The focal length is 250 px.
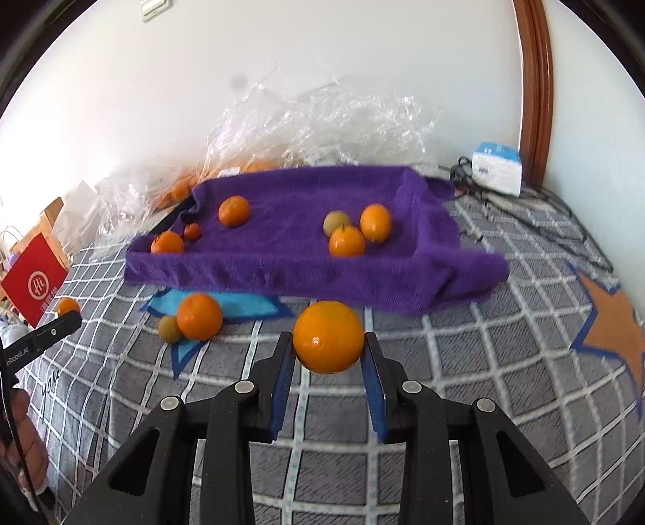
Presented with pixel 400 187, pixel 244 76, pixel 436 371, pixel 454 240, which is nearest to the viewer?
pixel 436 371

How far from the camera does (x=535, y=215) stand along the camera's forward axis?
10.34 inches

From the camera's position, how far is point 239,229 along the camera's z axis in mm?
295

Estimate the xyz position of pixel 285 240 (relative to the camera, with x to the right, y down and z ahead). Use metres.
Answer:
(-0.039, -0.023, 0.263)

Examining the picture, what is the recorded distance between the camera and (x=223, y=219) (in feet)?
0.955

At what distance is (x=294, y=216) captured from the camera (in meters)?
0.300

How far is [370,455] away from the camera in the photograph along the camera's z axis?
104 millimetres

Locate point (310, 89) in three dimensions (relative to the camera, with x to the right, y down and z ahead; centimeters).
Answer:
(-2.5, -32.9, 39.6)

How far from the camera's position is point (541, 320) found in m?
0.136

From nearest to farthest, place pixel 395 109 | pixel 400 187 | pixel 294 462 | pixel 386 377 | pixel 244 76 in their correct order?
pixel 386 377, pixel 294 462, pixel 400 187, pixel 395 109, pixel 244 76

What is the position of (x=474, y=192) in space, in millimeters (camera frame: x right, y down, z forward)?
(221, -106, 308)

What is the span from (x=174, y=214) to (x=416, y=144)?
0.402 meters

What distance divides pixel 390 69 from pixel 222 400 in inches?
20.90

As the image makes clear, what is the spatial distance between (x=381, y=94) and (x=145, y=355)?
53.2 centimetres

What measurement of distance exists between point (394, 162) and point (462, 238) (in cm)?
21.6

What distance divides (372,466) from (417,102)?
426mm

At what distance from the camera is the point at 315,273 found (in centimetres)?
18.6

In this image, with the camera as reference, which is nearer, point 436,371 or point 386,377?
point 386,377

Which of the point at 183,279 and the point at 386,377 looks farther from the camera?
the point at 183,279

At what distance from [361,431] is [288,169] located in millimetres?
338

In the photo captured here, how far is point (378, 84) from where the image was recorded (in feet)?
1.255

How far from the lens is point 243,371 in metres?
0.156

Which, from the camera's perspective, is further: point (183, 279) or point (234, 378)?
point (183, 279)
